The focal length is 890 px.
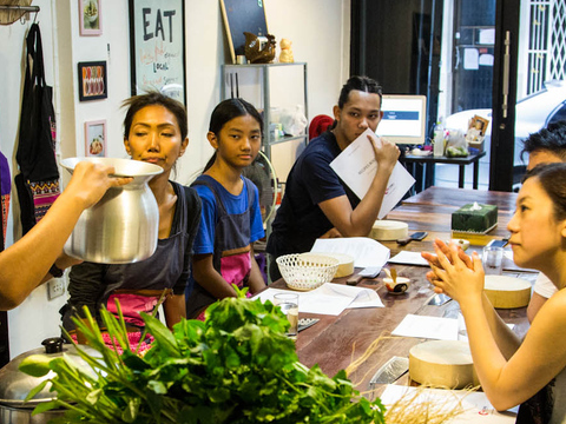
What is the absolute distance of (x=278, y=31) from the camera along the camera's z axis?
6344 mm

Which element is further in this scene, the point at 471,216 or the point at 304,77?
the point at 304,77

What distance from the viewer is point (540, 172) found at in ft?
6.65

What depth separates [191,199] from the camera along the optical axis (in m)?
2.69

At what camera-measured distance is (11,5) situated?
12.0 feet

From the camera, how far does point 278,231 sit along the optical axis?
400 centimetres

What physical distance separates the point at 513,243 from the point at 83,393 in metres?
1.17

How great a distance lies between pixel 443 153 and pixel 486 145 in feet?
1.83

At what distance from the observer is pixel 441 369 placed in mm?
2120

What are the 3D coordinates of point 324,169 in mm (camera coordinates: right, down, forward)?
(178, -184, 3837)

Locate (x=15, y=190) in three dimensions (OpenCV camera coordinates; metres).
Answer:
(-1.22, -0.10, 4.02)

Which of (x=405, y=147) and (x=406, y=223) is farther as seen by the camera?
(x=405, y=147)

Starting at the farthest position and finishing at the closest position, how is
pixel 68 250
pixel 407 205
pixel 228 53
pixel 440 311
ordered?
pixel 228 53
pixel 407 205
pixel 440 311
pixel 68 250

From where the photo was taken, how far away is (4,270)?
1622 mm

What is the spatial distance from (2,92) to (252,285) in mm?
1517

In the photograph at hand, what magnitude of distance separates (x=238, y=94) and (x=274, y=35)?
0.50 meters

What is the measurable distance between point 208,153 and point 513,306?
9.78 ft

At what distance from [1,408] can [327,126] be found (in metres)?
5.04

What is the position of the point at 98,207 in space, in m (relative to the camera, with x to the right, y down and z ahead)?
(-0.38, -0.01, 1.81)

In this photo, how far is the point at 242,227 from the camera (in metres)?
3.19

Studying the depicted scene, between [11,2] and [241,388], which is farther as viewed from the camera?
[11,2]

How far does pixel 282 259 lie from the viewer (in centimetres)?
314

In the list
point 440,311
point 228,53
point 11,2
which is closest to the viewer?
point 440,311
